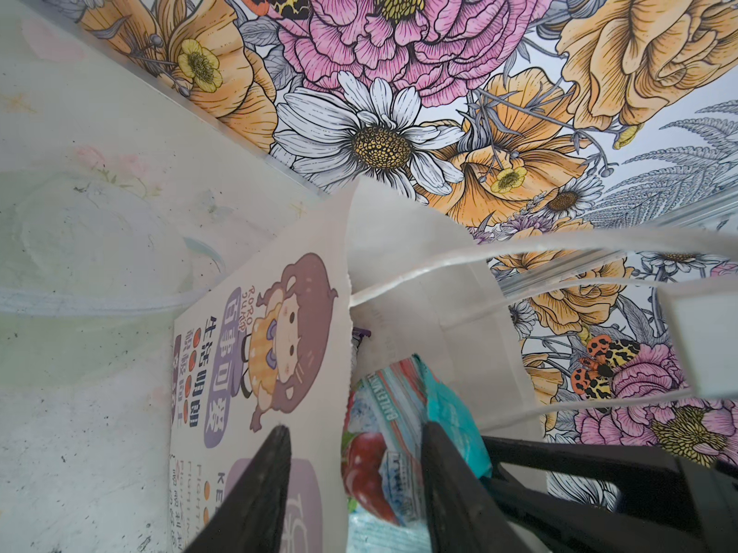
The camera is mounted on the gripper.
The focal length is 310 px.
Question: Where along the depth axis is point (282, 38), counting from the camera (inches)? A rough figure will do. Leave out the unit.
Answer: 15

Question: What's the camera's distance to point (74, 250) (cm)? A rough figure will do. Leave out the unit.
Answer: 28

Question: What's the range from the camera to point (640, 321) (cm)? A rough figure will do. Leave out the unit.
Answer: 68

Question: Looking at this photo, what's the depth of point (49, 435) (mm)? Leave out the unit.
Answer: 230

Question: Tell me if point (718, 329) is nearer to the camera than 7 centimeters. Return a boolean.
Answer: False

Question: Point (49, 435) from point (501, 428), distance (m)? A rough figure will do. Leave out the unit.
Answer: 0.33

